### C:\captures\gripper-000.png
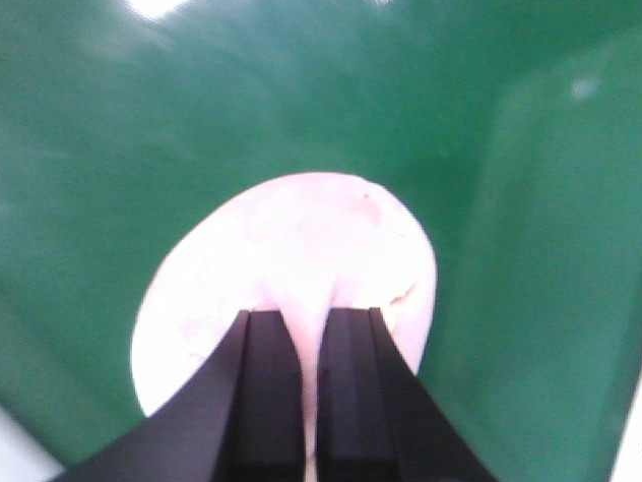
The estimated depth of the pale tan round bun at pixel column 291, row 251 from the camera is 118 mm.
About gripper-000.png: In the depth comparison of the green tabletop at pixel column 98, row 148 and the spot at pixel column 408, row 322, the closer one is the spot at pixel column 408, row 322.
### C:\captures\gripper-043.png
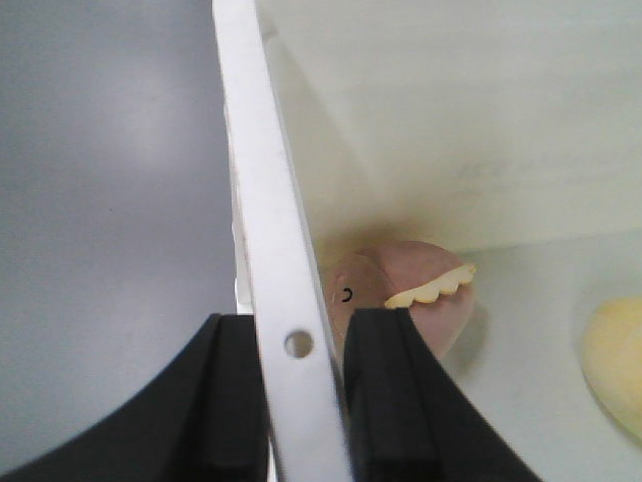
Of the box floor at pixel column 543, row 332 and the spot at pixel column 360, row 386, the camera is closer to the spot at pixel column 360, row 386.
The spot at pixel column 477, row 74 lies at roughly 229 mm from the camera.
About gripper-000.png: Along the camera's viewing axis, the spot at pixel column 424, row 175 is 197 mm out.
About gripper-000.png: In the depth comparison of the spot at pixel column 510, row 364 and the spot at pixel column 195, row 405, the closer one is the spot at pixel column 195, row 405.
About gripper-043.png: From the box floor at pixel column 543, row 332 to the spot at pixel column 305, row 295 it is 377 mm.
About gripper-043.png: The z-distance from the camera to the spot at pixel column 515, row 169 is 314 mm.
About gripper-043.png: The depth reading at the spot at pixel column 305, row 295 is 100 mm.
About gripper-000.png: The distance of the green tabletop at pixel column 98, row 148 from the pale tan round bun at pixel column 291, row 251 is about 101 mm.
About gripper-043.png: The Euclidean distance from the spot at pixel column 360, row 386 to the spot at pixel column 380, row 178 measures 216 mm.
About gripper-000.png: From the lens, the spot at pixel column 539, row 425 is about 211 mm away.
